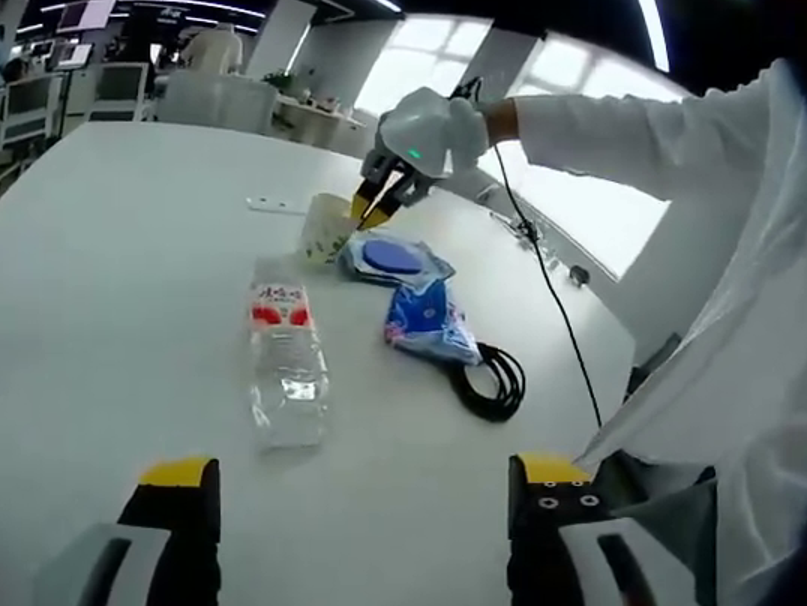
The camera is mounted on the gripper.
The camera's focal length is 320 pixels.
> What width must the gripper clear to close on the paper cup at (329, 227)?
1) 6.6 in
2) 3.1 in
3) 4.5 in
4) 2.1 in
4)
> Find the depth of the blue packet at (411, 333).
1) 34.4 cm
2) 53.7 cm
1)
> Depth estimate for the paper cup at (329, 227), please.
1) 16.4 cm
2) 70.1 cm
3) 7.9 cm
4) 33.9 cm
4)
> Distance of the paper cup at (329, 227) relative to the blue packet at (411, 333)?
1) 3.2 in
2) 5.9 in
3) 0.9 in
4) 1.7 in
2)
